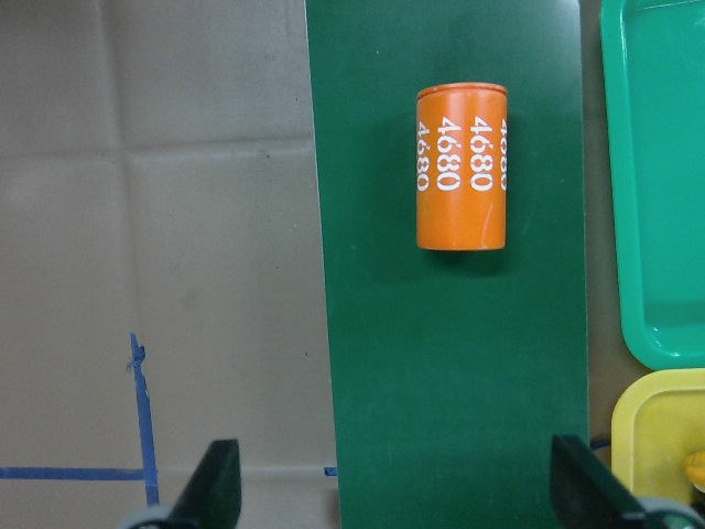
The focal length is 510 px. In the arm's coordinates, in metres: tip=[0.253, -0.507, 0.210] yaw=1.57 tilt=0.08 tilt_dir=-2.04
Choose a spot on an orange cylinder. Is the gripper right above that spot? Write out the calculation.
Orange cylinder: at (461, 116)
Going straight down, the gripper lands at: (392, 350)
Error right in the image ≈ 0.035 m
Error up in the image ≈ 0.125 m
Image right, in the arm's axes = (cos(yaw), sin(yaw)) = (cos(1.57), sin(1.57)) = (0.001, 1.000)
Image up, in the arm's axes = (-sin(yaw), cos(yaw)) = (-1.000, 0.001)
Move = error right × image right + error up × image up = 0.035 × (0.001, 1.000) + 0.125 × (-1.000, 0.001) = (-0.125, 0.035) m
New position = tip + move = (0.253, -0.507) + (-0.125, 0.035) = (0.128, -0.472) m
Length of the move = √((-0.125)² + 0.035²) = 0.130 m
Lined up (within 0.02 m)? 0.130 ≥ 0.02, so no
